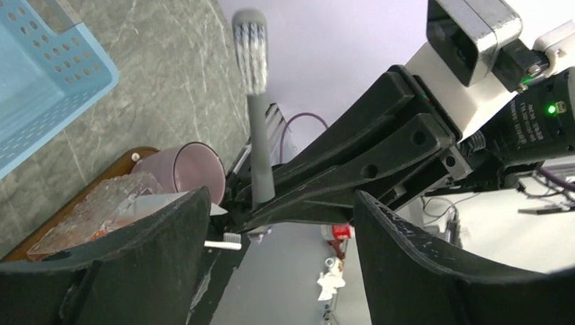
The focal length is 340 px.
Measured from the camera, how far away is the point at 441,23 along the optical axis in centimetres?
16.9

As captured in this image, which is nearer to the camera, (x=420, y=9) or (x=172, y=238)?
(x=172, y=238)

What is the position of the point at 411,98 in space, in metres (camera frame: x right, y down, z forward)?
(0.071, -0.036, 0.189)

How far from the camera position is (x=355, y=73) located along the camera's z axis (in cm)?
74.5

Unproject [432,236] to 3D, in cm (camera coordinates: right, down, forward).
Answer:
(4.0, 2.0, 9.2)

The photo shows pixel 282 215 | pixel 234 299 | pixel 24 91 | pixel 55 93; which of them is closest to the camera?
pixel 282 215

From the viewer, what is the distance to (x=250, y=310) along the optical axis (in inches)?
24.70

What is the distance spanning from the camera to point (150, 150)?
17.95 inches

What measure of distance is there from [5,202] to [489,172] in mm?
449

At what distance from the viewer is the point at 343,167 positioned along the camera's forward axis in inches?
7.78

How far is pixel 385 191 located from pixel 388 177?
0.036 ft

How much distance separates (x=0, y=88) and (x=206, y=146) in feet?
0.691

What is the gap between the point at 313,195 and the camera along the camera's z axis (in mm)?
203

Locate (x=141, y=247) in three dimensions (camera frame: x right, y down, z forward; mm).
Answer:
(-37, 21, 85)

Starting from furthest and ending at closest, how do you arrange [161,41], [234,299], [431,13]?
[234,299], [161,41], [431,13]

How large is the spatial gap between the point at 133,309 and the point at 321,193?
0.448 feet

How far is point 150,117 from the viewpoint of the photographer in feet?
1.635

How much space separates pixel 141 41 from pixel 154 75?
0.174ft

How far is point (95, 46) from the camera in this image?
344 mm

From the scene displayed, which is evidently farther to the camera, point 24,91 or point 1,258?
point 24,91

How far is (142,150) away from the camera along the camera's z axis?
444 mm

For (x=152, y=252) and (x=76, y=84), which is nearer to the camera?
(x=152, y=252)

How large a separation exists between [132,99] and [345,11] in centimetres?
44.2
